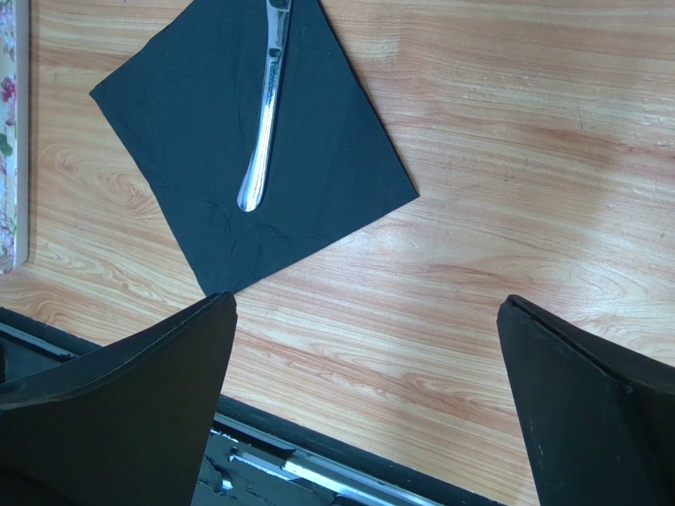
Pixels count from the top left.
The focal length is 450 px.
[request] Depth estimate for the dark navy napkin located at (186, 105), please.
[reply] approx. 35.0 centimetres
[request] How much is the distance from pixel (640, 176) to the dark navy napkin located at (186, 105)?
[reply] approx. 31.1 centimetres
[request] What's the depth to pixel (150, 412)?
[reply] approx. 9.6 centimetres
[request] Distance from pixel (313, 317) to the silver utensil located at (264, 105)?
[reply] approx. 15.9 centimetres
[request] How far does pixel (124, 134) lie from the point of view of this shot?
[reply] approx. 38.5 centimetres
